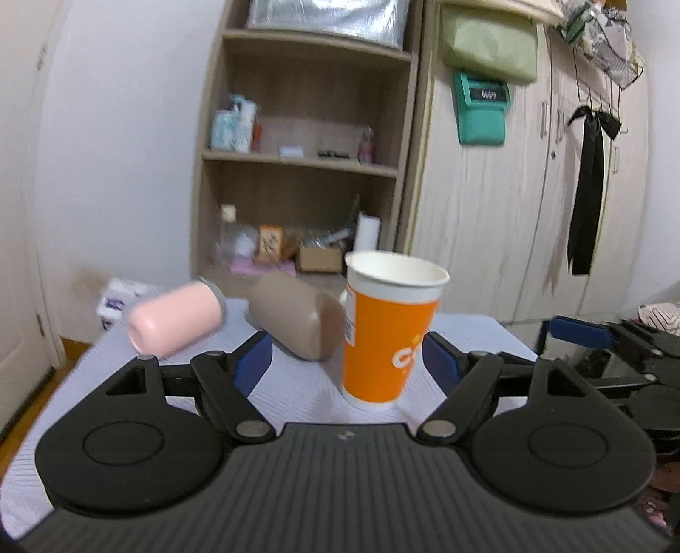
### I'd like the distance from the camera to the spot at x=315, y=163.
0.706 m

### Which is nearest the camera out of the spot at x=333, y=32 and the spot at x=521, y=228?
the spot at x=333, y=32

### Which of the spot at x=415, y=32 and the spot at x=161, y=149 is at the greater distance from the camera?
the spot at x=161, y=149

